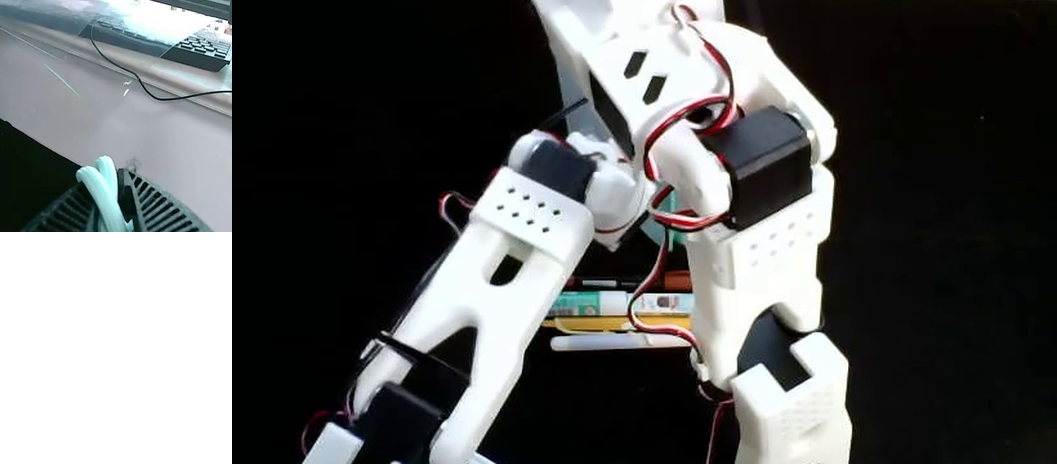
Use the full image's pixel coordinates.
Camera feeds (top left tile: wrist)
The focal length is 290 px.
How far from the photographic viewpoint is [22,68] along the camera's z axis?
1.796ft

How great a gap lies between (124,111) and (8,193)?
267 mm

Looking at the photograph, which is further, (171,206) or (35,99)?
(35,99)

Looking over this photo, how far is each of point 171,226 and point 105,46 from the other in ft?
1.22

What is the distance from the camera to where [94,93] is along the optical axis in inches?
19.00

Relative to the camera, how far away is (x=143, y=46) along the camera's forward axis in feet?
1.36

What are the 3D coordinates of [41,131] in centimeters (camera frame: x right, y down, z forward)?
(-14.7, 3.1, 59.3)

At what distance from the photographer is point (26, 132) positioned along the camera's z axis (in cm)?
62.1

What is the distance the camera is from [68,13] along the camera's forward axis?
45.5cm

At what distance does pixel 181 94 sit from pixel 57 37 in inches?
8.34

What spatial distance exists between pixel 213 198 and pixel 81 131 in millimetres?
253

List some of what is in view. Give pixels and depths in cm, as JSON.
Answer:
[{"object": "keyboard", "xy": [196, 46], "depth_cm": 41.1}]

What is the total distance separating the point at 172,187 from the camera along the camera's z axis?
48.0 centimetres

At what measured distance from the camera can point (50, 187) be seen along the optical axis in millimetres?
558

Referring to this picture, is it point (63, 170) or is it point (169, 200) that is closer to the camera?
point (169, 200)

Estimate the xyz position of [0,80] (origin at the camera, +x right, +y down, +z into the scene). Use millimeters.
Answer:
(-225, -69, 593)

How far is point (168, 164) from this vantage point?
0.47 metres
